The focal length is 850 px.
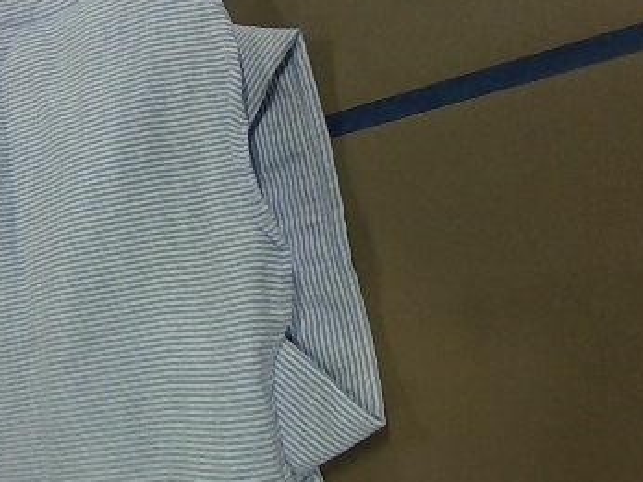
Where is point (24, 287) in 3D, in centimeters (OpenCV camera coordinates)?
(-13.6, 2.1, 38.7)

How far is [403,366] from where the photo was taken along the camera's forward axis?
33.9 cm

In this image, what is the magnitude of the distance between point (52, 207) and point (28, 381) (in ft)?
0.261

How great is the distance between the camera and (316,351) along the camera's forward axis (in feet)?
1.139

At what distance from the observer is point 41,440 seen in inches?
14.82

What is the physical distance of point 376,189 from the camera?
1.136 feet

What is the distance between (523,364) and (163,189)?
16.5 centimetres

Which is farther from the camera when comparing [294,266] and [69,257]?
[69,257]

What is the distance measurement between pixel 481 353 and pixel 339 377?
57 mm

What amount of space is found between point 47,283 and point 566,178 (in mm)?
227

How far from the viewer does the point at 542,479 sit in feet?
1.043

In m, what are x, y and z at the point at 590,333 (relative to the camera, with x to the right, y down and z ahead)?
(0.098, 0.034, 0.316)

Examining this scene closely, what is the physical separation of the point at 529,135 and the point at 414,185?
4.7 cm

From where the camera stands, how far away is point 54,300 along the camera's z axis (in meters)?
0.379

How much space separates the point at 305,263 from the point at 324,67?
0.270ft

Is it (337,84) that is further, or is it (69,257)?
(69,257)

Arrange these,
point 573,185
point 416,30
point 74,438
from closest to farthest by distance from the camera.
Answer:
point 573,185 → point 416,30 → point 74,438

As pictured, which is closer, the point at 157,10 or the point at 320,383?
the point at 320,383

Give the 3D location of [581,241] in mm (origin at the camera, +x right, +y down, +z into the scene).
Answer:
(95, 0, 319)

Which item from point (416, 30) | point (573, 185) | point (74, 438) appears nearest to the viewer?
point (573, 185)

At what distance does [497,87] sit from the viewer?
13.09 inches

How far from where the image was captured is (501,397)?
1.066 ft

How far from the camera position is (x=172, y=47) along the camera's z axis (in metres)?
0.367
